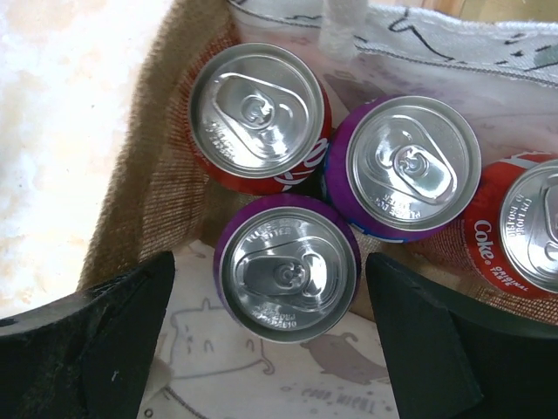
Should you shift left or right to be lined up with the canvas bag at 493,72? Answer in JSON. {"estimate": "right"}
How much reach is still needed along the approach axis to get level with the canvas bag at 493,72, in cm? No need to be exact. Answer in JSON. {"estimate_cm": 3}
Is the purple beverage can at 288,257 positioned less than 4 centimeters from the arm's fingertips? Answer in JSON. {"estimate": true}
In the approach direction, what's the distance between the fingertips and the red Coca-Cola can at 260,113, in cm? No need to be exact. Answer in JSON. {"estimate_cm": 4}
